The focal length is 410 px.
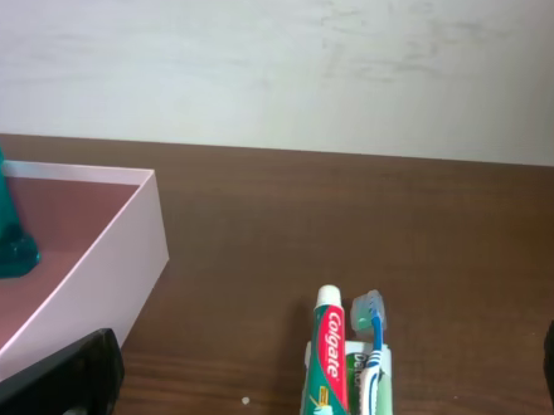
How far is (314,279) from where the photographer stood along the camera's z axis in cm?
37.2

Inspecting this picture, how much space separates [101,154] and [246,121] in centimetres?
21.0

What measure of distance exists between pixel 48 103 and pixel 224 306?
1.560ft

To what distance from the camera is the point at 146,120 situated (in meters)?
0.630

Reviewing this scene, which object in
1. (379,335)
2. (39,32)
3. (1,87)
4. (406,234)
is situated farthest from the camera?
(1,87)

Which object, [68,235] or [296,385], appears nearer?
[296,385]

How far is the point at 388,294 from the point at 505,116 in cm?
37.6

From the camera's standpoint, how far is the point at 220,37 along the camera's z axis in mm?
552

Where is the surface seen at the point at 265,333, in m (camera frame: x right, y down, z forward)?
(-0.008, 0.097, 0.317)

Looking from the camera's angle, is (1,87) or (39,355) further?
(1,87)

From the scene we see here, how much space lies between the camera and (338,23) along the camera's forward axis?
1.715ft

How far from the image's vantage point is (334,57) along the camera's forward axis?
0.547 metres

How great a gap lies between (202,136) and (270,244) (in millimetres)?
281

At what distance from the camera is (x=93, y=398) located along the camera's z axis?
89mm

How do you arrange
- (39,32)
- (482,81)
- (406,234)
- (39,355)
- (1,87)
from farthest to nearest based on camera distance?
1. (1,87)
2. (39,32)
3. (482,81)
4. (406,234)
5. (39,355)

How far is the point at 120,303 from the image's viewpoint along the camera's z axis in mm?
300

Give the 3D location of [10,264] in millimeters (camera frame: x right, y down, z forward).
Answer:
(-221, 48, 363)

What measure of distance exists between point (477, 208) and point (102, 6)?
547mm

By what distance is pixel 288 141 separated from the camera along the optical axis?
622 mm

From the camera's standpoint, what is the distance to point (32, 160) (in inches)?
23.00

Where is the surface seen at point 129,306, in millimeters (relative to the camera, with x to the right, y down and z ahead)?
(-108, 73, 315)

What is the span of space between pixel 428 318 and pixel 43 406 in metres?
0.308

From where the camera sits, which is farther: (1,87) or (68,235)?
(1,87)
